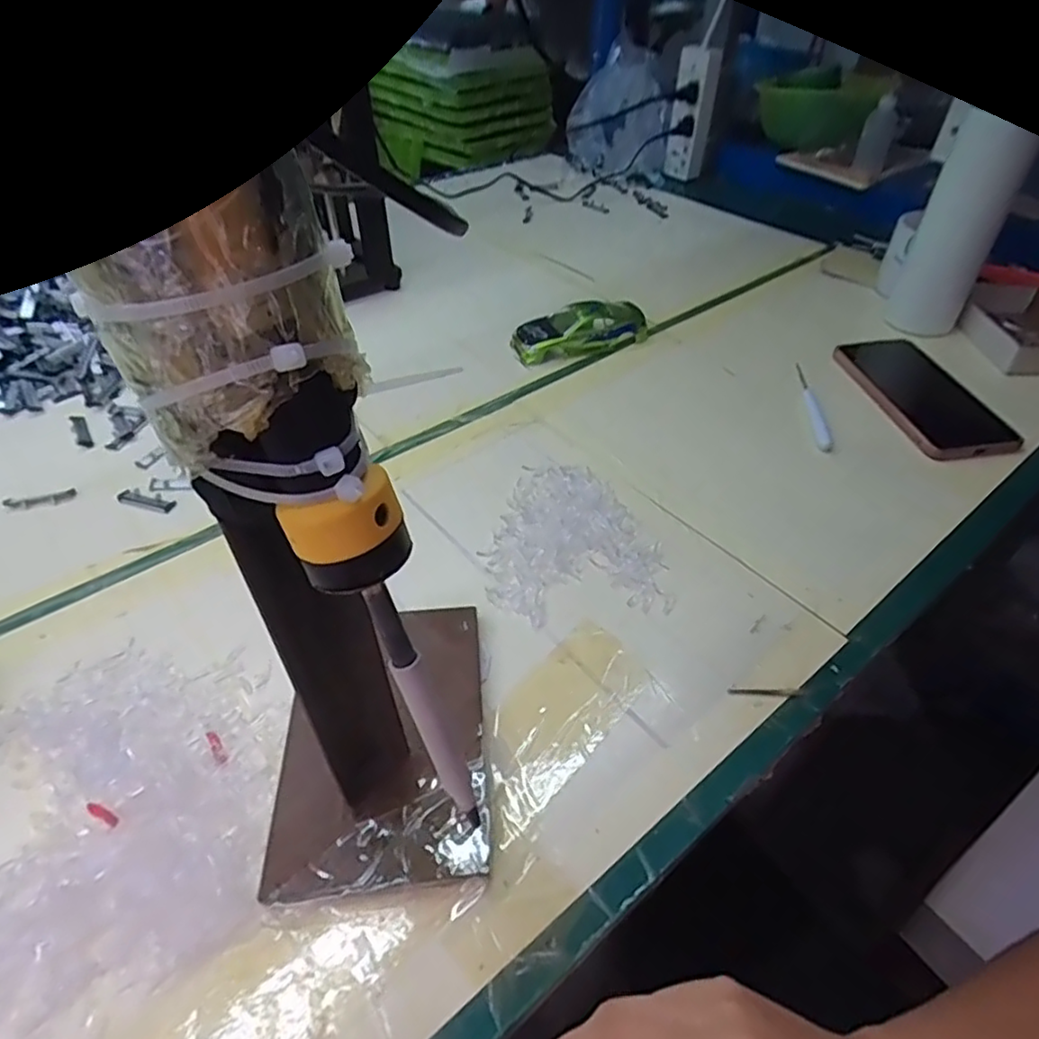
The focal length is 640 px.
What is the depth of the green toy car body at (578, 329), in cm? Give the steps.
Edges: (509, 342), (645, 317)
True span across the line of sight ≈ 13.3 cm
Apparent span = √((645 - 509)² + (342 - 317)²) = 138 px
Depth = focal length × true span / apparent span = 640 × 13.3 / 138 = 61.7 cm
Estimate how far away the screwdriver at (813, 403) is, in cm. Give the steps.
Edges: (797, 362), (823, 452)
True span across the line of sight ≈ 8.1 cm
Apparent span = √((823 - 797)² + (452 - 362)²) = 94 px
Depth = focal length × true span / apparent span = 640 × 8.1 / 94 = 55.1 cm
